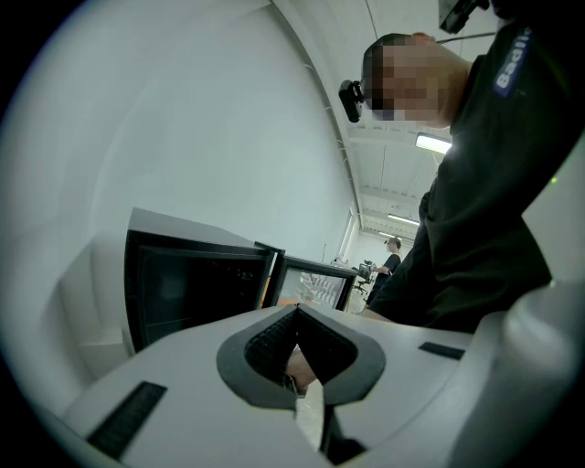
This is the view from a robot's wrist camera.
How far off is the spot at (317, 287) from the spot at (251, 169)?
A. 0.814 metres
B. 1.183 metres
A
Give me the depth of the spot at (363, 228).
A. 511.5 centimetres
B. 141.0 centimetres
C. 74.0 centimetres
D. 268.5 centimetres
A
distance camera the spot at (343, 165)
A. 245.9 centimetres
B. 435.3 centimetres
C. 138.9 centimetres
A
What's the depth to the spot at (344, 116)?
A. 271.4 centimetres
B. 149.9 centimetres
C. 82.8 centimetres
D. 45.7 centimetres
B
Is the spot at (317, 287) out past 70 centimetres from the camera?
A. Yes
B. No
B
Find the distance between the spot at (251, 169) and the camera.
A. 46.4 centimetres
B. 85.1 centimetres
B
